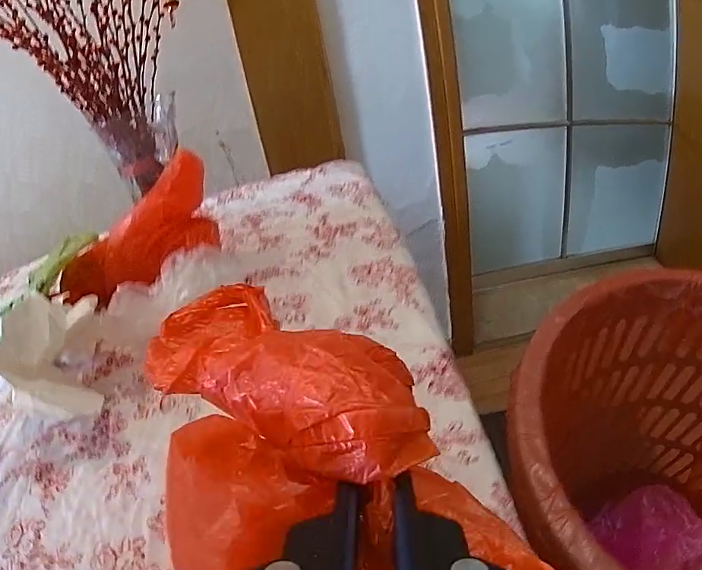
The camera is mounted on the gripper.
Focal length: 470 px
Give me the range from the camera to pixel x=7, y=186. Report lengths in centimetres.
Its depth is about 86.9cm.
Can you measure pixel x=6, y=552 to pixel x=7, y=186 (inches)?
Around 39.5in.
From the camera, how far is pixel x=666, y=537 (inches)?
Somewhere near 10.4in.
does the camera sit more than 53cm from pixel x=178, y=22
yes
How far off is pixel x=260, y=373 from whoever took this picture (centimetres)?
Roughly 12.2cm.
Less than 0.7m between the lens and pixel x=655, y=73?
no
